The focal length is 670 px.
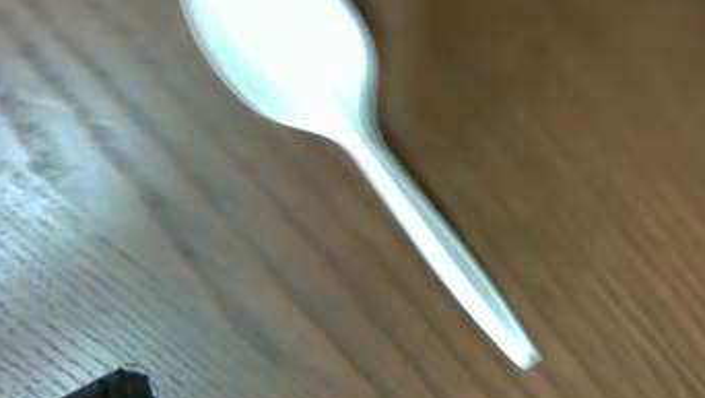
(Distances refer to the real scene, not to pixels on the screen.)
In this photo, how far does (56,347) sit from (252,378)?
60 mm

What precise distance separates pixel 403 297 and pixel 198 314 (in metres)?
0.065

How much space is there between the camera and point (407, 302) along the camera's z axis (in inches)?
8.87

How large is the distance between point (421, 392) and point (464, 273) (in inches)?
1.91

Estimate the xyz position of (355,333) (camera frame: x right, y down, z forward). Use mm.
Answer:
(2, 45, 228)

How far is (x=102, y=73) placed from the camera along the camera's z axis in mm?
200

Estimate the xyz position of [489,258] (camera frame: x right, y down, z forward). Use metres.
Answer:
(0.046, 0.020, 0.222)

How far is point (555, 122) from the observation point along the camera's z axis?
0.208 meters

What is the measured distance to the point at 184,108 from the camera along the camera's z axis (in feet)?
0.668

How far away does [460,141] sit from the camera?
209mm

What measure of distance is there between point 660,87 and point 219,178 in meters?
0.142

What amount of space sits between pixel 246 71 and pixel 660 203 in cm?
14.2

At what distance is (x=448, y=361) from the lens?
0.766 ft

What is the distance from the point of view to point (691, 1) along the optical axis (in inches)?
7.72

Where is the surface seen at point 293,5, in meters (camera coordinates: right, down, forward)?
(-0.016, -0.054, 0.188)

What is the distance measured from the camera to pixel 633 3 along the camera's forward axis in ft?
0.644

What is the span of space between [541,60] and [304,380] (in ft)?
0.431

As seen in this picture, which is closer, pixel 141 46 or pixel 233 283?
pixel 141 46

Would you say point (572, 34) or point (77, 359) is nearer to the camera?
point (572, 34)

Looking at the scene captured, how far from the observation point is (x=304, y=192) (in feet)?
0.696

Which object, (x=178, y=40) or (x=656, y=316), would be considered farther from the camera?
(x=656, y=316)
